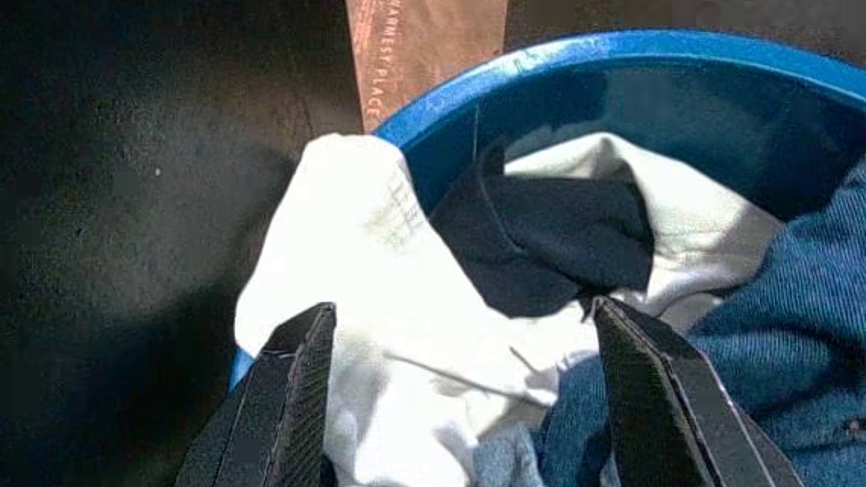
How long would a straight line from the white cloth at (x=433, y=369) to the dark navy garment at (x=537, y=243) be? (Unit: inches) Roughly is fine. Somewhere around 3in.
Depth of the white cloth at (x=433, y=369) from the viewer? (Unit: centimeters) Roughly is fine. Looks like 23cm.
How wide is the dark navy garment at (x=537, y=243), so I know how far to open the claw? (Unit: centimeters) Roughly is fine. The dark navy garment at (x=537, y=243): about 6cm.
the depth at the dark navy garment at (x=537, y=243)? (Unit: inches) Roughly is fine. It's roughly 10in from the lens.
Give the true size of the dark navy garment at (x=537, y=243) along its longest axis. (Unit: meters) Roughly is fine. Somewhere around 0.10m.
